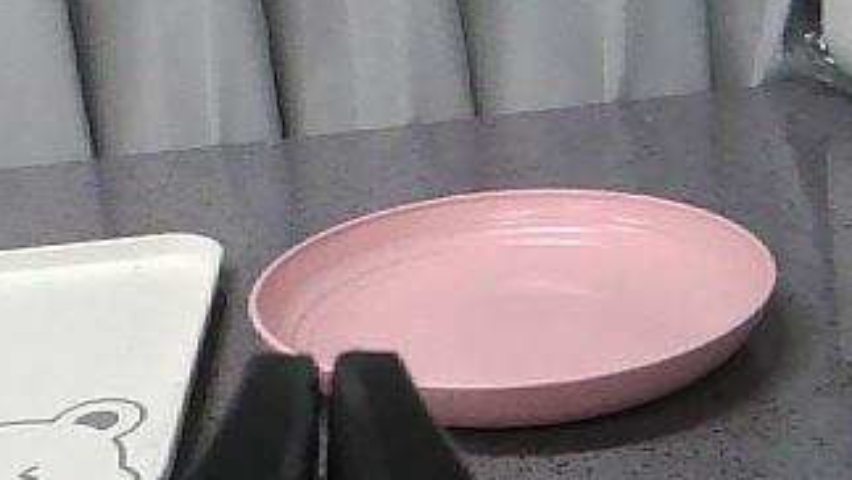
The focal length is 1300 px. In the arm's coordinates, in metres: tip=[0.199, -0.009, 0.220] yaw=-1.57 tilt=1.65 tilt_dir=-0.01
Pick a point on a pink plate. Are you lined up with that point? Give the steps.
Pink plate: at (534, 307)
Where the gripper would land if it went straight down: below the picture
Gap right in the picture ≈ 0.067 m
Gap up in the picture ≈ 0.376 m
Picture right, in the arm's axes = (cos(yaw), sin(yaw)) = (cos(-1.57), sin(-1.57)) = (0.001, -1.000)
Picture up, in the arm's axes = (-sin(yaw), cos(yaw)) = (1.000, 0.001)
Move = gap right · picture right + gap up · picture up = 0.067 · (0.001, -1.000) + 0.376 · (1.000, 0.001) = (0.376, -0.067) m
Goal = tip + move = (0.199, -0.009) + (0.376, -0.067) = (0.575, -0.076) m
Distance to move = √(0.376² + (-0.067)²) = 0.382 m
Lined up (within 0.02 m)? 0.382 ≥ 0.02, so no
